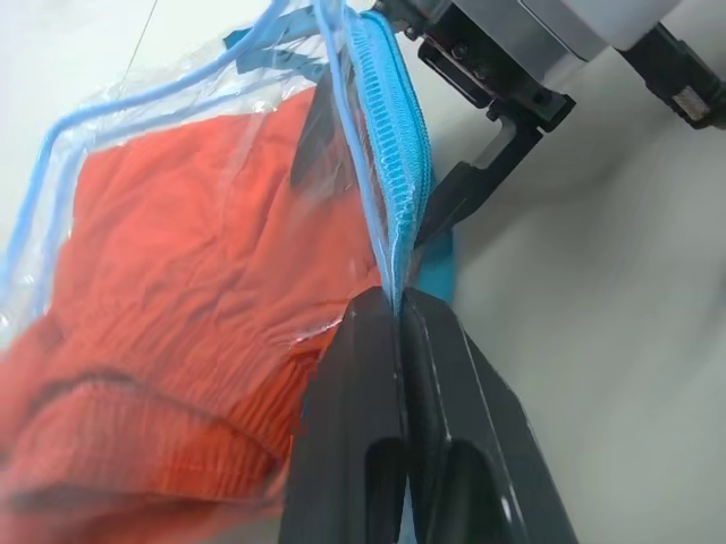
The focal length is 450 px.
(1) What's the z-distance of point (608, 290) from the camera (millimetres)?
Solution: 178 mm
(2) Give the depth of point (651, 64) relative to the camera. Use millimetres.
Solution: 140 mm
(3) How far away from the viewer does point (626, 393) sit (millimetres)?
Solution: 160 mm
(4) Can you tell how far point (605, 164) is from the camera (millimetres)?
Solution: 201 mm
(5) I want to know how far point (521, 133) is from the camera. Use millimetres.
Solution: 168 mm
